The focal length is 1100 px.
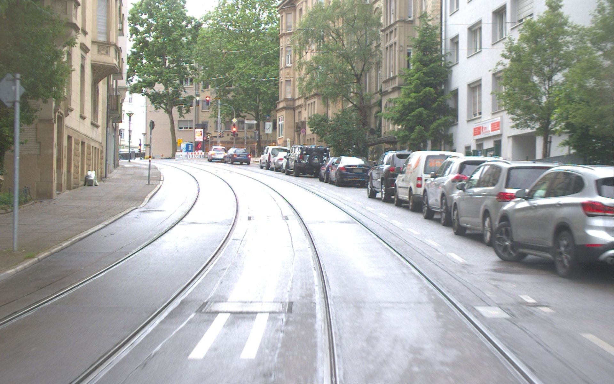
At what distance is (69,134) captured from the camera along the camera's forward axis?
4049cm

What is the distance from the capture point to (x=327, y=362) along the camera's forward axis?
8605mm

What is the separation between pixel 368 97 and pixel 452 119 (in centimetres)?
1659

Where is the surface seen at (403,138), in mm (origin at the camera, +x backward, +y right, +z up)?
(-66970, 6018, 3045)

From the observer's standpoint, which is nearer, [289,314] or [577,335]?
[577,335]

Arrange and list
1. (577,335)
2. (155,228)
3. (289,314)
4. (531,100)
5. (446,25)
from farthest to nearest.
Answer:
(446,25) → (531,100) → (155,228) → (289,314) → (577,335)

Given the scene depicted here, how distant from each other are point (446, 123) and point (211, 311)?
47528 mm

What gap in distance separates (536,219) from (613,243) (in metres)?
2.51

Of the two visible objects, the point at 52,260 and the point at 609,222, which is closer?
the point at 609,222

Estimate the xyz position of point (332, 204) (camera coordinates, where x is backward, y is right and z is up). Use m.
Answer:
(-34.21, 0.85, -0.52)

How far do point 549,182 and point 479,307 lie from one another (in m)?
5.65

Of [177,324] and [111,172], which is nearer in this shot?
[177,324]

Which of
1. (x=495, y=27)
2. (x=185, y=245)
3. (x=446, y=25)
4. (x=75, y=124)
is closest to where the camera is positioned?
(x=185, y=245)

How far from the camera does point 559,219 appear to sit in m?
15.9

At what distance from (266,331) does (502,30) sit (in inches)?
1701

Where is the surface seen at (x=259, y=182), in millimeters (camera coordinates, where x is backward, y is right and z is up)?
(-51492, -2127, 263)

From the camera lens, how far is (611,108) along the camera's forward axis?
25531mm

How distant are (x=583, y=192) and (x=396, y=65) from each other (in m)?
57.2

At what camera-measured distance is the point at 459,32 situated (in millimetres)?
60064

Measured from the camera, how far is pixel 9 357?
343 inches

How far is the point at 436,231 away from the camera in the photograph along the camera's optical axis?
2410cm

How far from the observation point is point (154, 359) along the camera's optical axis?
8.65 m

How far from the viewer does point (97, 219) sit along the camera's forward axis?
88.6ft
